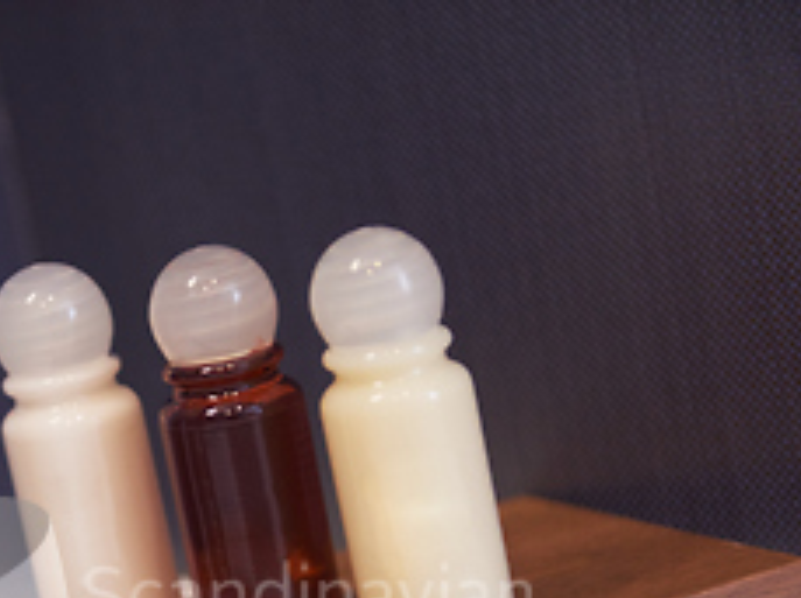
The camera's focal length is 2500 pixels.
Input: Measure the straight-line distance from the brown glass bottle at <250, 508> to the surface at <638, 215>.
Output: The distance is about 12.5 cm.
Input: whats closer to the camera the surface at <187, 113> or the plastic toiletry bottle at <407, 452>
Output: The plastic toiletry bottle at <407, 452> is nearer the lens.
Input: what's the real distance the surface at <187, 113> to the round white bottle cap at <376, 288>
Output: I'd say 18.9 cm.
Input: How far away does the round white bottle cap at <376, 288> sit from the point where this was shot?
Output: Estimated at 48.1 cm.
